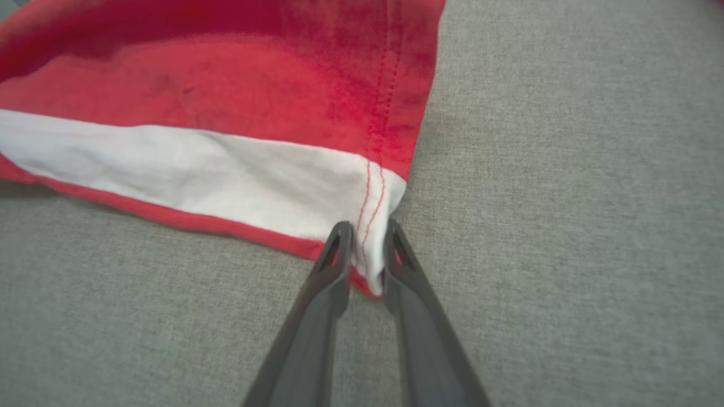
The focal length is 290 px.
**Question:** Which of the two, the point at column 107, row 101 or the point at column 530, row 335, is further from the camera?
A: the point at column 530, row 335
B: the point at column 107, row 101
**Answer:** B

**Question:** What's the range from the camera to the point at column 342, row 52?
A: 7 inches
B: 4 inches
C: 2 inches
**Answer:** B

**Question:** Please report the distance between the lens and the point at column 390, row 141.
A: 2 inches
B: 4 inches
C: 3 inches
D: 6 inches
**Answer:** B

